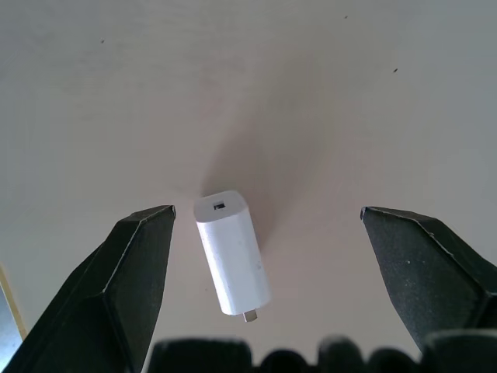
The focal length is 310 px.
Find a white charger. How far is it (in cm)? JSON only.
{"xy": [223, 219], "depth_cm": 13.0}
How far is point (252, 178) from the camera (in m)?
0.161
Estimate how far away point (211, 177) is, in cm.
15.7
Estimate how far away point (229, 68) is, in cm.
14.6
